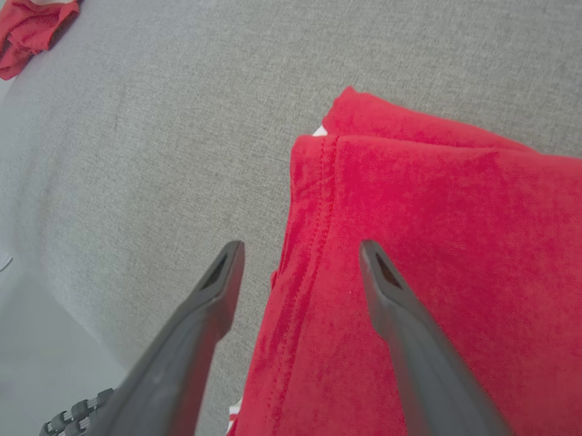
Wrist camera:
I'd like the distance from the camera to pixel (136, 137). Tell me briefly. About 220 mm from the camera.
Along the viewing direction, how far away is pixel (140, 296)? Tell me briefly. 193 mm from the camera.
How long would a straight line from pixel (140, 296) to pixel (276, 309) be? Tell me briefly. It comes to 104 mm.
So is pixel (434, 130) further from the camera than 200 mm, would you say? no
